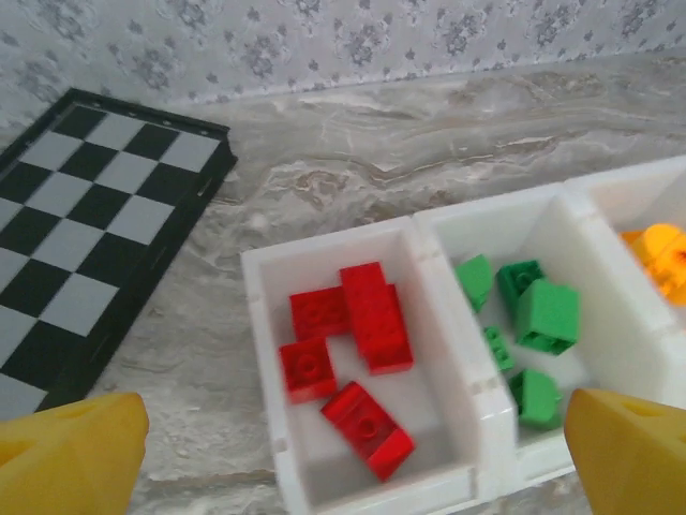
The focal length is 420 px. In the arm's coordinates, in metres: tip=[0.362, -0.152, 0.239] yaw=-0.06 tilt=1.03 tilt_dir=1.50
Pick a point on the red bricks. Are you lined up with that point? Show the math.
Red bricks: at (374, 319)
Spot straight below the gripper: (344, 494)
Gap right in the picture: about 0.019 m
Gap up in the picture: about 0.103 m
Picture right, in the arm's axes = (cos(yaw), sin(yaw)) = (cos(-0.06), sin(-0.06)) = (0.998, -0.060)
Picture up, in the arm's axes = (-sin(yaw), cos(yaw)) = (0.060, 0.998)
Move = gap right * picture right + gap up * picture up = 0.019 * (0.998, -0.060) + 0.103 * (0.060, 0.998) = (0.025, 0.102) m
New position = tip + move = (0.362, -0.152) + (0.025, 0.102) = (0.387, -0.050) m
Distance to move = sqrt(0.025^2 + 0.102^2) = 0.105 m
Lined up (within 0.02 m)? 0.105 >= 0.02, so no
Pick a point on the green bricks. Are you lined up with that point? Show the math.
Green bricks: at (533, 322)
Spot straight below the gripper: (344, 494)
Gap right in the picture: about 0.123 m
Gap up in the picture: about 0.097 m
Picture right, in the arm's axes = (cos(yaw), sin(yaw)) = (cos(-0.06), sin(-0.06)) = (0.998, -0.060)
Picture up, in the arm's axes = (-sin(yaw), cos(yaw)) = (0.060, 0.998)
Move = gap right * picture right + gap up * picture up = 0.123 * (0.998, -0.060) + 0.097 * (0.060, 0.998) = (0.129, 0.089) m
New position = tip + move = (0.362, -0.152) + (0.129, 0.089) = (0.491, -0.063) m
Distance to move = sqrt(0.129^2 + 0.089^2) = 0.157 m
Lined up (within 0.02 m)? 0.157 >= 0.02, so no
